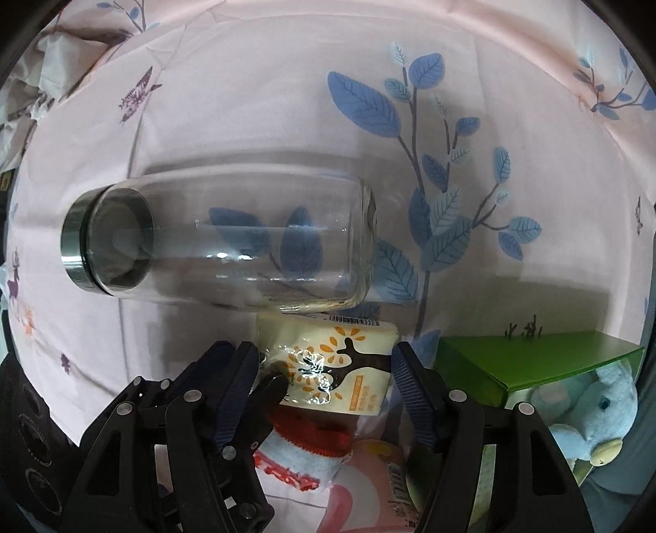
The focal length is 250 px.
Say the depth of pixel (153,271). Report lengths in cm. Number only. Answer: 13.2
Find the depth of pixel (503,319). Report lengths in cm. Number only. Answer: 13.2
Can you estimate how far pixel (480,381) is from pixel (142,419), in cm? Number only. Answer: 13.7
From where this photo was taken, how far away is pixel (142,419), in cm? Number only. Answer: 6.0
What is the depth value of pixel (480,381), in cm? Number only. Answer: 9.2
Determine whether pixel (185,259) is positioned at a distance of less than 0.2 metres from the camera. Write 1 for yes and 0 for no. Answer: 1
